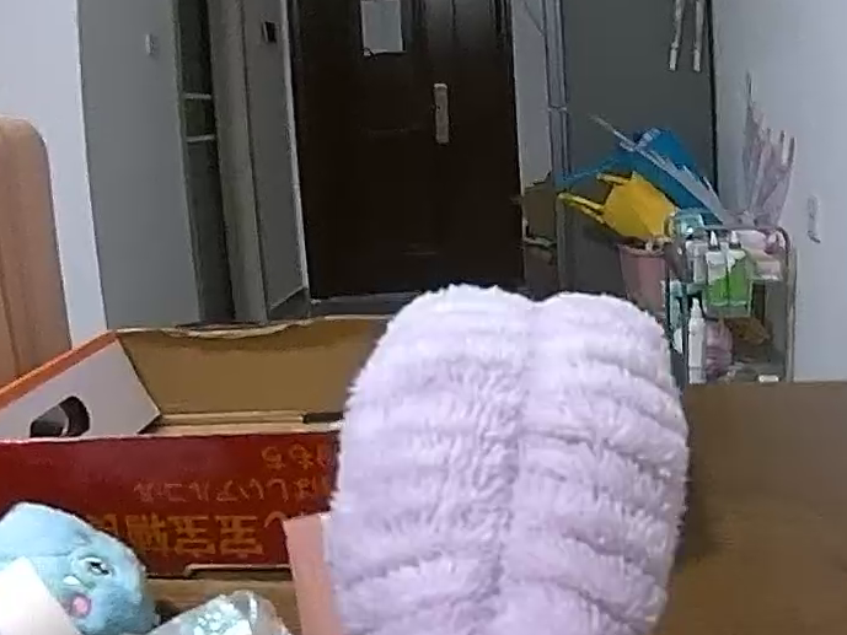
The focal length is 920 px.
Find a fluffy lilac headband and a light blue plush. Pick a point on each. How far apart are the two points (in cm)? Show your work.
Fluffy lilac headband: pixel (512, 467), depth: about 12.0 cm
Light blue plush: pixel (74, 561), depth: about 32.9 cm
Offset in the image plane: about 17.2 cm
Depth offset = 32.9 - 12.0 = 20.9 cm
Total distance = sqrt(offset in the image plane^2 + depth offset^2) = sqrt(17.2^2 + 20.9^2) = 27.1 cm
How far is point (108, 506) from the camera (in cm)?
38.6
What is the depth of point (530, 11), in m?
4.481
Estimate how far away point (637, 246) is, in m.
2.686
